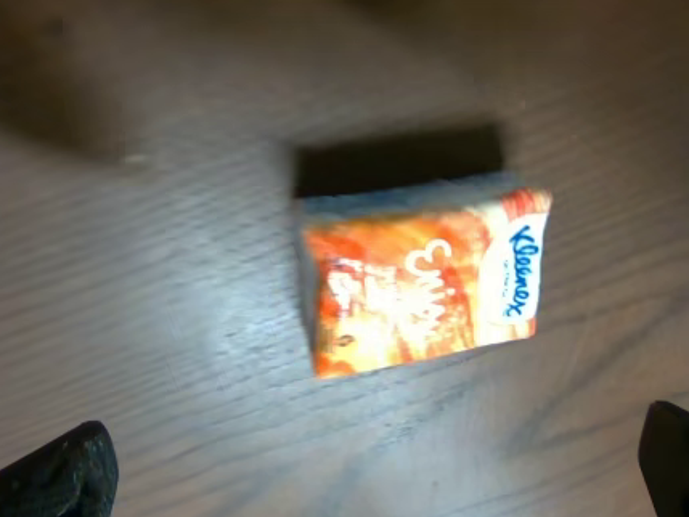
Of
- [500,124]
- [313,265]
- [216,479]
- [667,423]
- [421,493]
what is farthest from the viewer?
[421,493]

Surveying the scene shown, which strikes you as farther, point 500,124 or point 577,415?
point 577,415

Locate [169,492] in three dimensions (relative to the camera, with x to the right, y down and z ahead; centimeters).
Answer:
(-6.5, 8.8, 19.5)

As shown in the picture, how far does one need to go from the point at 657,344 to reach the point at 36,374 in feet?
0.799

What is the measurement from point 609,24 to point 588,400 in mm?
156

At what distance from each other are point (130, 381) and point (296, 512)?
92mm

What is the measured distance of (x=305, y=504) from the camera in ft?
0.702

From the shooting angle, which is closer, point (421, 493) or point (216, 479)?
point (216, 479)

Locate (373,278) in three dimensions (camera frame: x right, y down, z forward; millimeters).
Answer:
(8, 6, 143)

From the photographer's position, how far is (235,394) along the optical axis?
0.185m

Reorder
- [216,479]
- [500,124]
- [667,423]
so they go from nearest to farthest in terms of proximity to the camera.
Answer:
[667,423]
[500,124]
[216,479]

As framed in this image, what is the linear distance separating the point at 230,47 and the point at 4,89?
0.057m

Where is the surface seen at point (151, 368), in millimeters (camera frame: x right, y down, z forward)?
(-63, 36, 174)

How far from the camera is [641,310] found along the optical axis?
214 mm

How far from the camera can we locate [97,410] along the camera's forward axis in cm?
17.5

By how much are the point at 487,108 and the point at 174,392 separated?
140 millimetres

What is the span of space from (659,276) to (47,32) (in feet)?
0.744

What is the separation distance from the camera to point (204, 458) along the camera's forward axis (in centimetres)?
19.3

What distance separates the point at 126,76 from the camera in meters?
0.139

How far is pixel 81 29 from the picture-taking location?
0.133 metres

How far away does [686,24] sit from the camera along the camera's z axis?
6.60 inches

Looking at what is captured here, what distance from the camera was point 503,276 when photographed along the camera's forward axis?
0.153 metres

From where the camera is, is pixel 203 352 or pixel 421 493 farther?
pixel 421 493
